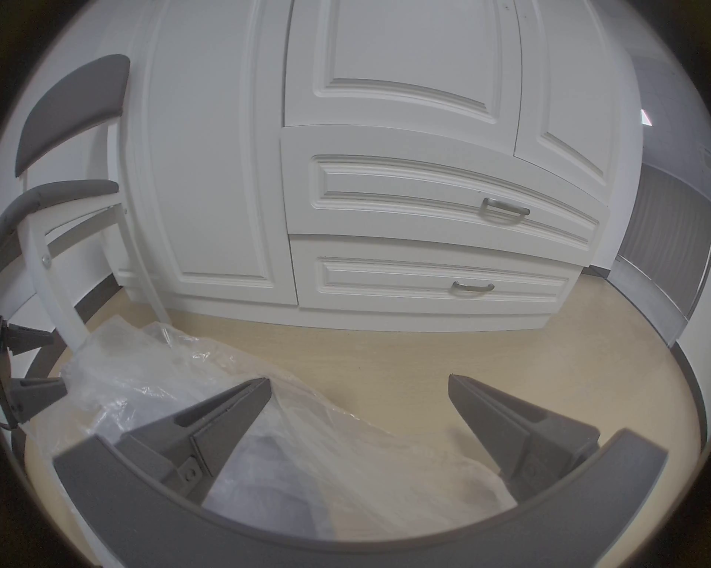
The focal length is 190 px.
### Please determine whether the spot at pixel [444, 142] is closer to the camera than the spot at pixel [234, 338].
yes

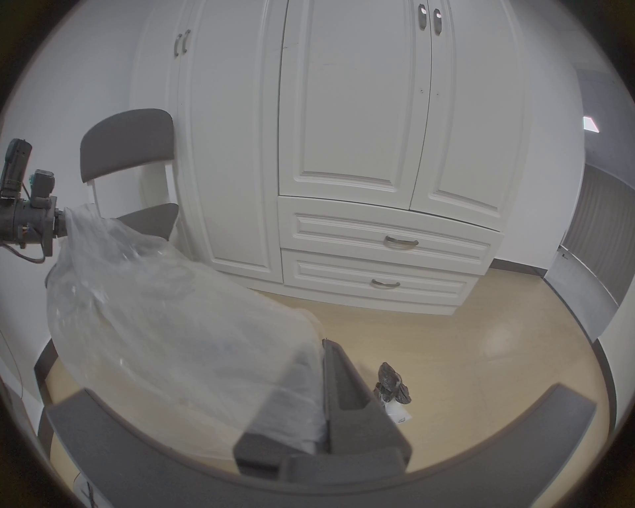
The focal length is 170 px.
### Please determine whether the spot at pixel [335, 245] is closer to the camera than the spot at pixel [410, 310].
yes

